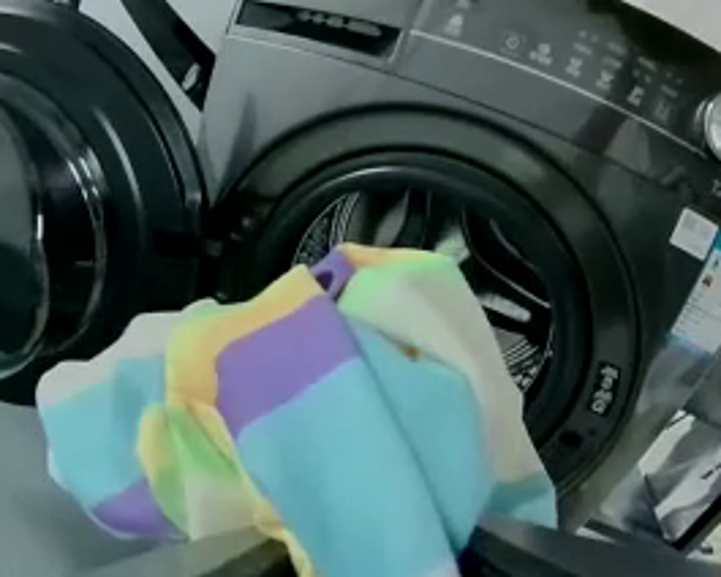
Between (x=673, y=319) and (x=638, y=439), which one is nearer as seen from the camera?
(x=673, y=319)

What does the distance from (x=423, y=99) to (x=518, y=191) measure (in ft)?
0.380

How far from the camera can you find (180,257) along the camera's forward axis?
413 mm

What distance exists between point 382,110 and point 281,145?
4.26 inches

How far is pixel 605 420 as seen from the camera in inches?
14.31

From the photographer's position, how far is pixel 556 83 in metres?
0.298

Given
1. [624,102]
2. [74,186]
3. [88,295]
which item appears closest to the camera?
[624,102]

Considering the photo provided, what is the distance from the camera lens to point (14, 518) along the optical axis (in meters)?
0.496

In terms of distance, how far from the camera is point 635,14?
26.6 centimetres

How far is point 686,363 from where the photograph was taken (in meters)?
0.324

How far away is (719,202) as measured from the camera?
281 mm

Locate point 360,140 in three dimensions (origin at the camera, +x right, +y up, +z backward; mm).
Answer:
(0, 140, -375)

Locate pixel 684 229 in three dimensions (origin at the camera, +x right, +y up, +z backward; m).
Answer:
(0.275, 0.052, -0.295)

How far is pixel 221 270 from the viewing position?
45.9 cm

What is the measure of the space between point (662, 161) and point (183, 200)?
0.439 meters

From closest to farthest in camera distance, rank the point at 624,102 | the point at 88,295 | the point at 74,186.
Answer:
the point at 624,102, the point at 74,186, the point at 88,295

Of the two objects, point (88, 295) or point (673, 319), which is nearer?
point (673, 319)

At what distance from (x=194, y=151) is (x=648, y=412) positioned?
0.527m

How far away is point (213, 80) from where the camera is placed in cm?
41.1

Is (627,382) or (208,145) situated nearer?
(627,382)

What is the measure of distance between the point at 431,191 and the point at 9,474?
0.824m

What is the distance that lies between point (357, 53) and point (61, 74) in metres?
0.276

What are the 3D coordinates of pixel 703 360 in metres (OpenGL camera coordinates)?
(0.326, -0.067, -0.320)
